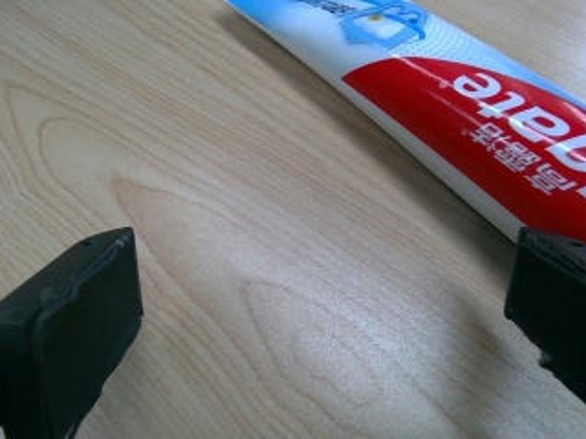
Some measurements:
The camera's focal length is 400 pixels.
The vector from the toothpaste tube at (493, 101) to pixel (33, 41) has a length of 18 centimeters.
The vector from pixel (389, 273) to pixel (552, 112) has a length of 6 centimeters.
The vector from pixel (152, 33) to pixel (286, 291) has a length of 13 centimeters.
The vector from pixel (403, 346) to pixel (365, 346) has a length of 1 centimeter.
